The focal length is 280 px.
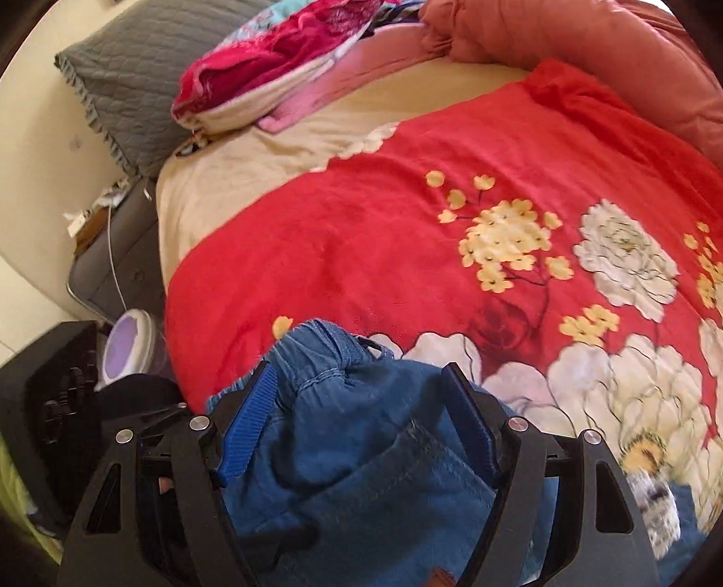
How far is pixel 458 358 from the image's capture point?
0.156m

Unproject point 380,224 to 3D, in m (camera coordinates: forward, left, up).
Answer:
(0.219, -0.015, 0.055)

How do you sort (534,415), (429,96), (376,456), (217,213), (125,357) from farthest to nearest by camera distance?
(125,357) → (429,96) → (217,213) → (534,415) → (376,456)

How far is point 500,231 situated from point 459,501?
186mm

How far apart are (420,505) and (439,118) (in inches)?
14.13

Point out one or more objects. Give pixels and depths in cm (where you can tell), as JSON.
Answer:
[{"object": "gathered waistband", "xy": [334, 352], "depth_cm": 12.2}, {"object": "grey pillow", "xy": [132, 77]}]

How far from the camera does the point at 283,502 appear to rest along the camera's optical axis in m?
0.095

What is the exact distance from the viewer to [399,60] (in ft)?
1.713

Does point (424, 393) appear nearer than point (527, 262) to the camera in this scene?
Yes

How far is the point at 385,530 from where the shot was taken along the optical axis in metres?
0.085

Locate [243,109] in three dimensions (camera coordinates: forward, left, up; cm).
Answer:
(42.2, 22.6, 35.4)

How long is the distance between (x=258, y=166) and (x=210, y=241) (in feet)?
0.560

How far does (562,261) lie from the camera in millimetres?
171

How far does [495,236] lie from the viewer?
7.73 inches

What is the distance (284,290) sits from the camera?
207 millimetres

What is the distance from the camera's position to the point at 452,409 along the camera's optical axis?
0.322 ft

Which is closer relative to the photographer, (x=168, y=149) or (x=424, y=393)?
(x=424, y=393)

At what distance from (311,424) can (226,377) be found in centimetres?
10.4
